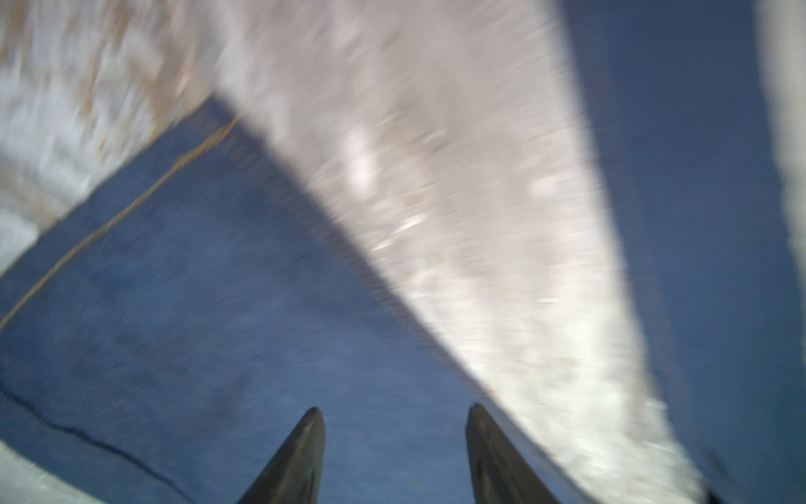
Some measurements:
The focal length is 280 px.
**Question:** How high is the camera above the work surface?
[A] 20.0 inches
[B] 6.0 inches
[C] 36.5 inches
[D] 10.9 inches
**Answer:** [B] 6.0 inches

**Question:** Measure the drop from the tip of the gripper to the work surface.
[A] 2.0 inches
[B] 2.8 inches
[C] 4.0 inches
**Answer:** [B] 2.8 inches

